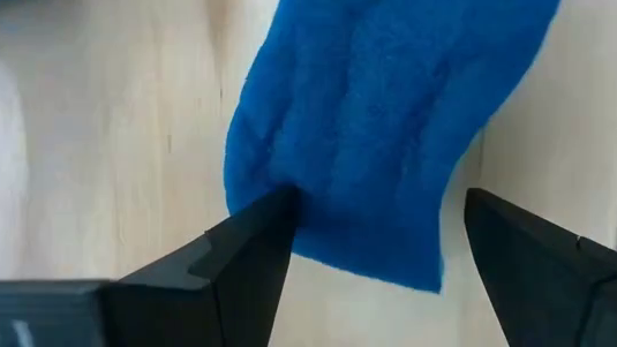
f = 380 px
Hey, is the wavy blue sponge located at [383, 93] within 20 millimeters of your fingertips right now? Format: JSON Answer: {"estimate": false}
